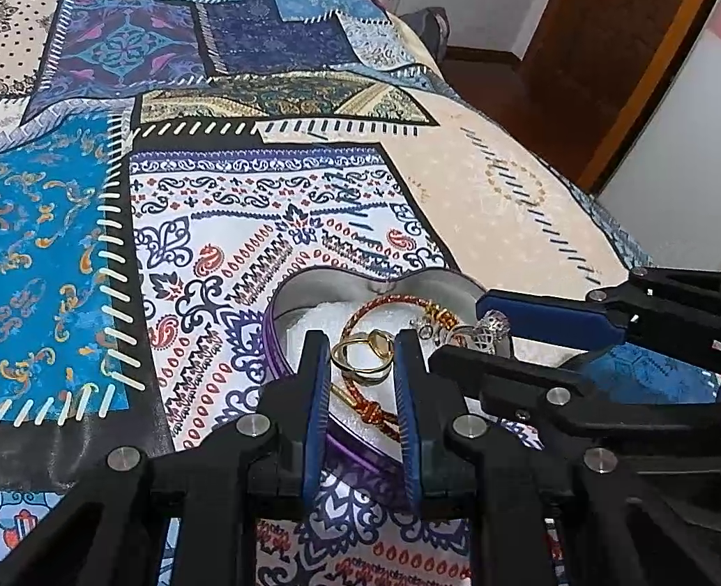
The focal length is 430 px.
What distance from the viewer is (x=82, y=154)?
22.8cm

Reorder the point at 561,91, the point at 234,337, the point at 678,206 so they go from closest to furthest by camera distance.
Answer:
the point at 234,337 → the point at 678,206 → the point at 561,91

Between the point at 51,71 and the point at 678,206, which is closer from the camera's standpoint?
the point at 51,71

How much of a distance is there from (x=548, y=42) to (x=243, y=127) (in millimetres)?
2022

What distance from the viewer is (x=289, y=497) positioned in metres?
0.071

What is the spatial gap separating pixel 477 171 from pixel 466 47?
1.876m

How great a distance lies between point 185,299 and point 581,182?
1.304 m

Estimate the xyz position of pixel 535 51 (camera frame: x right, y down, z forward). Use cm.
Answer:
(87.6, -116.8, 175.2)

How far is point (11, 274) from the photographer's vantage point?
0.530 ft

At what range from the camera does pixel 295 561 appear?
128mm

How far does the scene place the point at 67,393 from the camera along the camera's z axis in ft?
0.461

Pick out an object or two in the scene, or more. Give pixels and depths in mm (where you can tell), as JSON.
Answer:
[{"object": "heart-shaped purple box", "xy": [287, 345], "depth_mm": 158}, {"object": "red-gold braided bracelet", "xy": [399, 305]}, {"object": "gold ring", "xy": [360, 350]}]

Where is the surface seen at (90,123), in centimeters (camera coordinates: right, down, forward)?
(-19.6, -11.4, 24.6)

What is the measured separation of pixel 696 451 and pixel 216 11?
0.671 m

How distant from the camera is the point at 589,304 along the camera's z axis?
0.462 ft

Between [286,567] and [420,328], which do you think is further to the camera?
[420,328]

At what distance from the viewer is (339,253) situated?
0.224 metres

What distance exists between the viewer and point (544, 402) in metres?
0.108
